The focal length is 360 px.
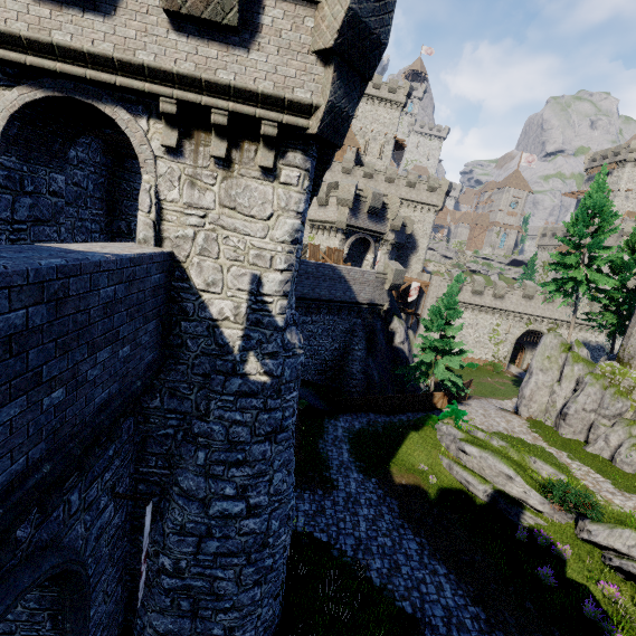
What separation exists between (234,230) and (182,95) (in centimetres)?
267

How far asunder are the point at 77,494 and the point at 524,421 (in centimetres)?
2701

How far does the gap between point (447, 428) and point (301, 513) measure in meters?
10.8

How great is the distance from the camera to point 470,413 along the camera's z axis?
86.5ft

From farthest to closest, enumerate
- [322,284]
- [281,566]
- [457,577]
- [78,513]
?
[322,284] > [457,577] > [281,566] > [78,513]

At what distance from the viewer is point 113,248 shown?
6.27m

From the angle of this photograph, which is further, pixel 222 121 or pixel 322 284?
pixel 322 284

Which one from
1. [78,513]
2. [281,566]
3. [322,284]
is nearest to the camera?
[78,513]

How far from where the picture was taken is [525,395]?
26620 millimetres

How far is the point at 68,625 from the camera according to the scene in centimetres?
685

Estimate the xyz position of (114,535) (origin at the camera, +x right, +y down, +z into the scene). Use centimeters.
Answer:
(-489, 525, 848)

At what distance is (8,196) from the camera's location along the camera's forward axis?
7.84 meters

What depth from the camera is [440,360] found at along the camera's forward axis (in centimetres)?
2779

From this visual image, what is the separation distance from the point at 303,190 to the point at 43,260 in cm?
539

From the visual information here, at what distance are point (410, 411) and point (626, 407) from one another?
13.3 meters

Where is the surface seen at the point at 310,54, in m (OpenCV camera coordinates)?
(-0.15, -5.06, 7.03)

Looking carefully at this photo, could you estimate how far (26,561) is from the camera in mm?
5165

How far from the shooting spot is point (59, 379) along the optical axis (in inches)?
177

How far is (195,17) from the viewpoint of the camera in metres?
6.61

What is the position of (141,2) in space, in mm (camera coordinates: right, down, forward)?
(-3207, -5716, 6699)

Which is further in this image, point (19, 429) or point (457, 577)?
point (457, 577)

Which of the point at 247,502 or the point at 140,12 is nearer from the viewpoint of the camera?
the point at 140,12

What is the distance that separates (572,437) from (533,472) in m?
8.13
